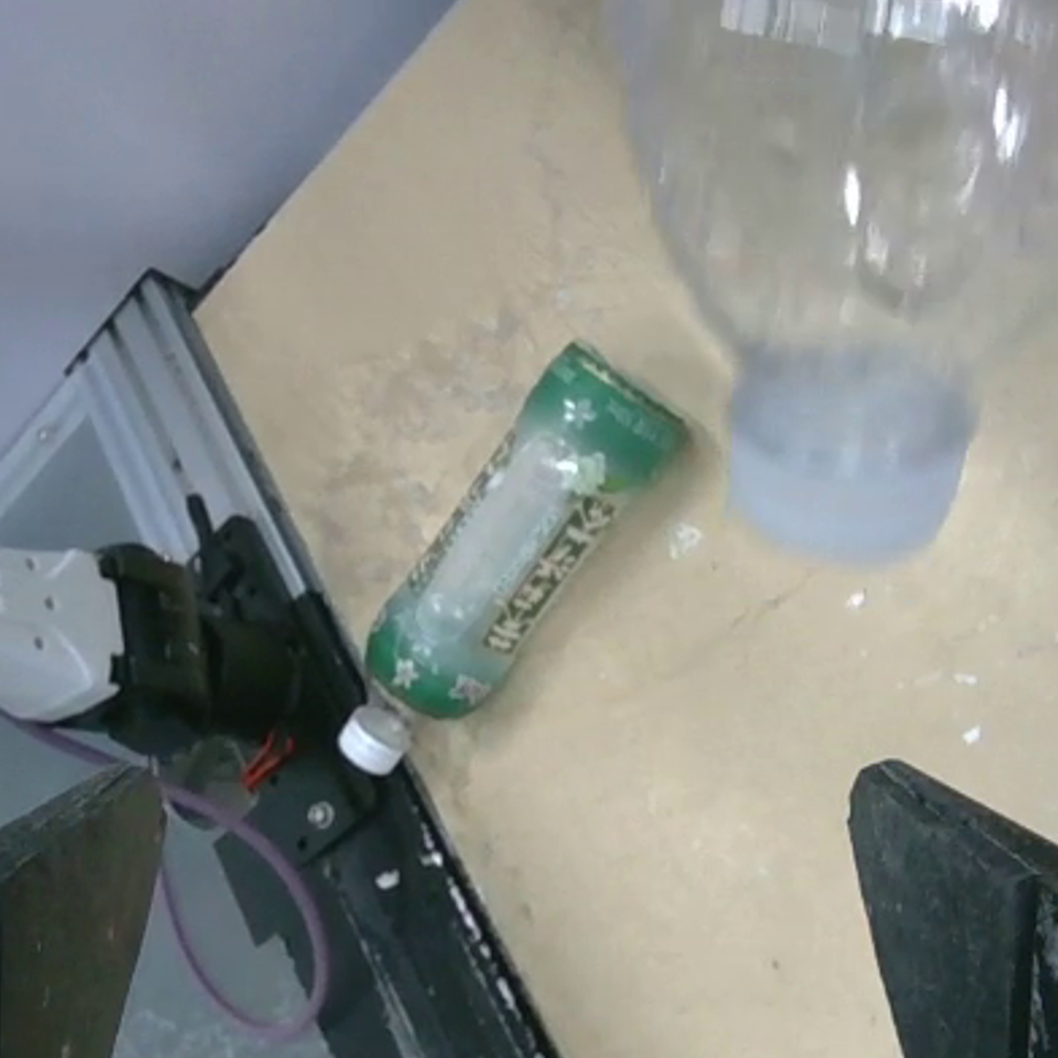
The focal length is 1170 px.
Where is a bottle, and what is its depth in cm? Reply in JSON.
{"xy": [592, 441], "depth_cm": 48.9}
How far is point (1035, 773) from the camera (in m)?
0.43
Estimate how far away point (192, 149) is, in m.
0.69
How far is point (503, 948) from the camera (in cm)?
55.5
